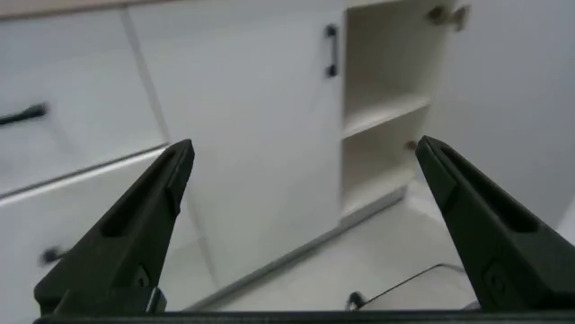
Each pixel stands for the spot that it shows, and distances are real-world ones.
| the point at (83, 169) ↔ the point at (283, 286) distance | 613 millimeters. |
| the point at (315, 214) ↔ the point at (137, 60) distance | 578 millimeters. |
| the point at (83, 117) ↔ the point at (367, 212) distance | 885 millimeters. |
